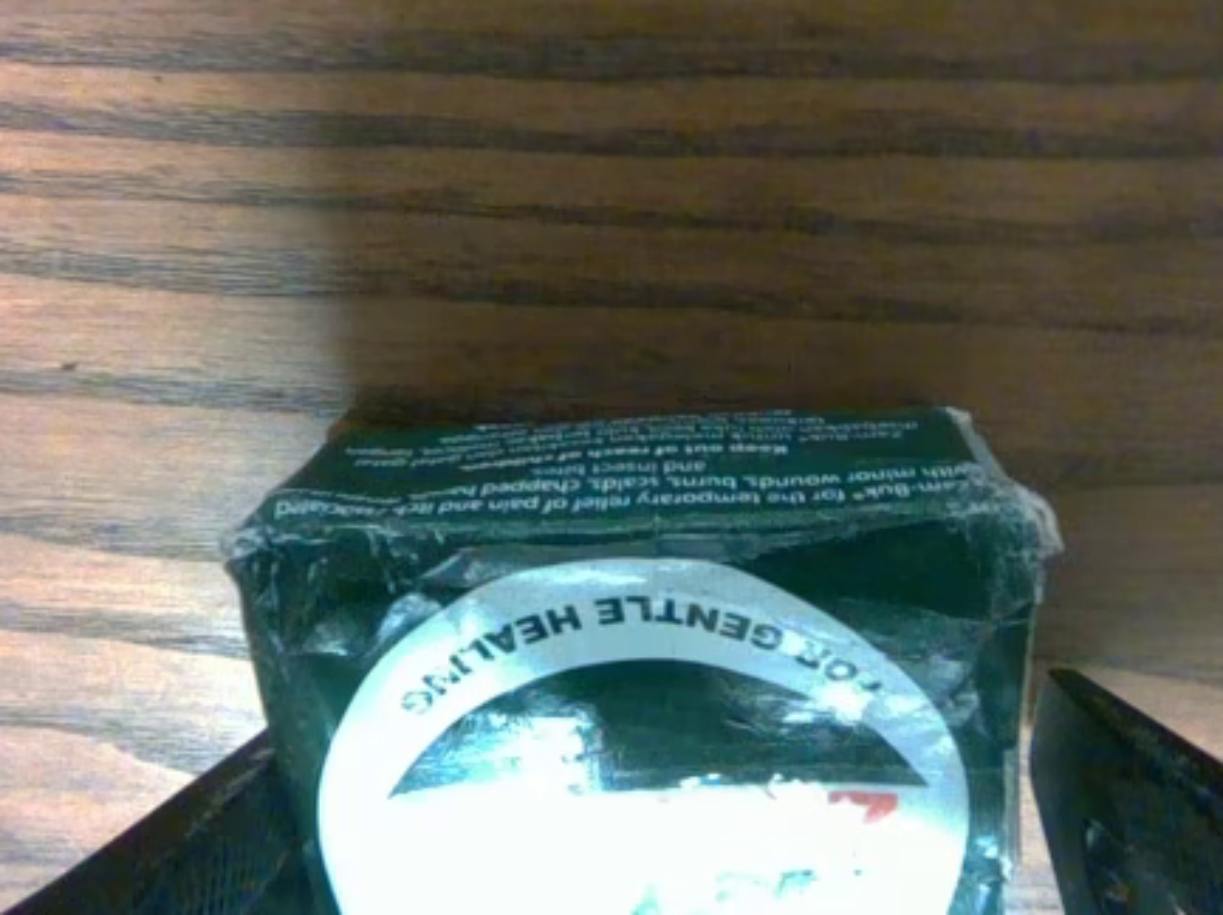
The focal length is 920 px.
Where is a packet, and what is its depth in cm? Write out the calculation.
Location: (639, 639)
Edges: (258, 679), (1021, 679)
Apparent size = 1021 - 258 = 763 px
True size ≈ 5.8 cm
Depth = focal length · true size / apparent size = 920 · 5.8 / 763 = 7.0 cm
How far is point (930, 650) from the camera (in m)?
0.066
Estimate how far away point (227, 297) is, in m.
0.089
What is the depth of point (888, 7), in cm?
7.9
